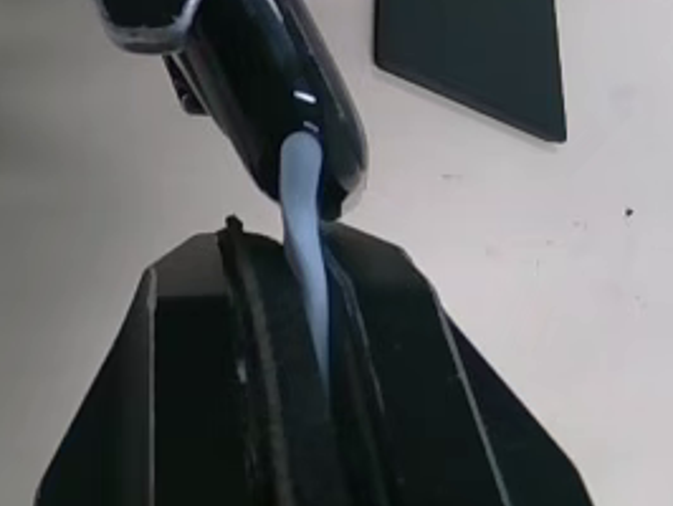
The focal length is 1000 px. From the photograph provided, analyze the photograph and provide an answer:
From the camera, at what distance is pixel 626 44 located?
27.0cm

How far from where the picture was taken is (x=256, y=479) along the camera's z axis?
0.063 metres

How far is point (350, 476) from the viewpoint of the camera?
0.066 metres

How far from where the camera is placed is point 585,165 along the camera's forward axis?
9.59 inches

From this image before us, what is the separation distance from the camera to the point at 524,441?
71mm

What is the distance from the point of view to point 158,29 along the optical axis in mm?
70

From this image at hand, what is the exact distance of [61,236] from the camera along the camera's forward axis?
0.145m

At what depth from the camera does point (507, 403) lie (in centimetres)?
7.3

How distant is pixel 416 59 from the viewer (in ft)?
0.692
